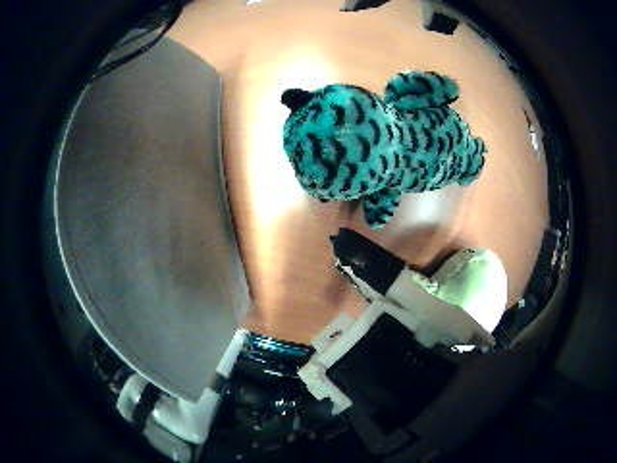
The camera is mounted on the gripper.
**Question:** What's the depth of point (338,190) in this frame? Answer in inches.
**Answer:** 3.0

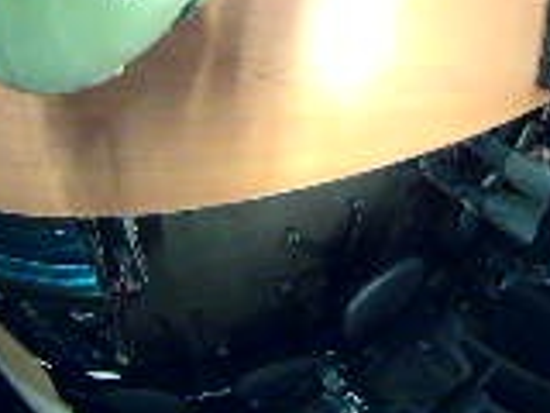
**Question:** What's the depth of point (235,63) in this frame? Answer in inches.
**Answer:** 7.5

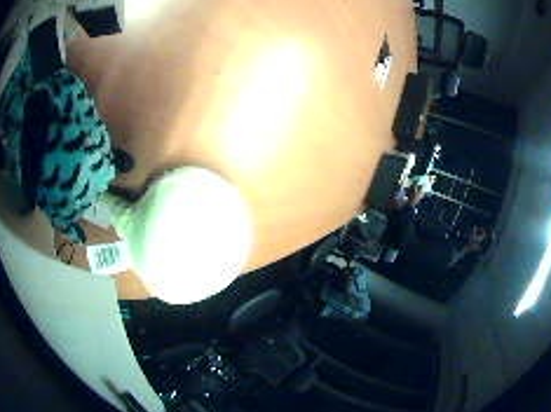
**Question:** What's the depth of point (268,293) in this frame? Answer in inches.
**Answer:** 52.9

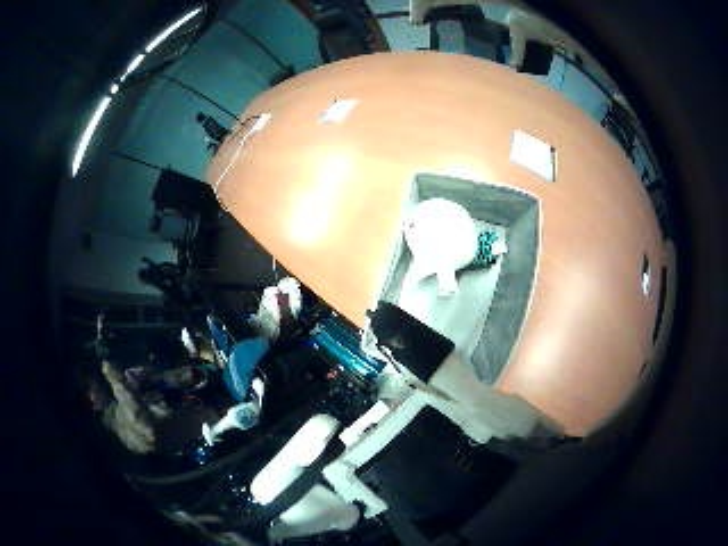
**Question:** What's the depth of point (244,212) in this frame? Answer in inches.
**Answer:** 30.5

